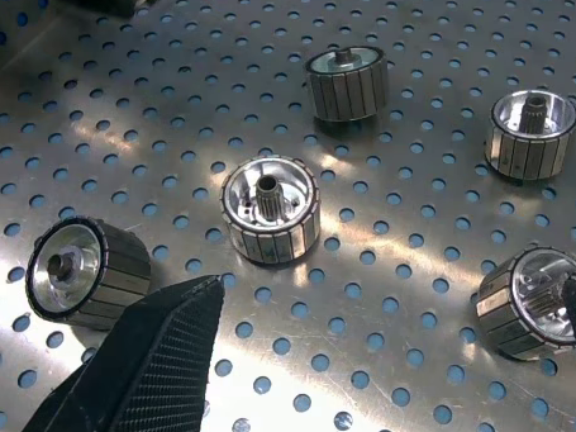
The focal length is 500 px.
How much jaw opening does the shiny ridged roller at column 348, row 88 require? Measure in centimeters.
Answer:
3.6 centimeters
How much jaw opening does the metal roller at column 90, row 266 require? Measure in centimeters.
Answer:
4.4 centimeters
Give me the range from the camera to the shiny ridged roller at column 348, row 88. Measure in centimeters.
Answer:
22.5 centimeters
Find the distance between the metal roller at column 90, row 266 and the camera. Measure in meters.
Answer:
0.177 meters
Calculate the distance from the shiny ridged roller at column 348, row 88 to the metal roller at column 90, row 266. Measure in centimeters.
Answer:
13.0 centimeters
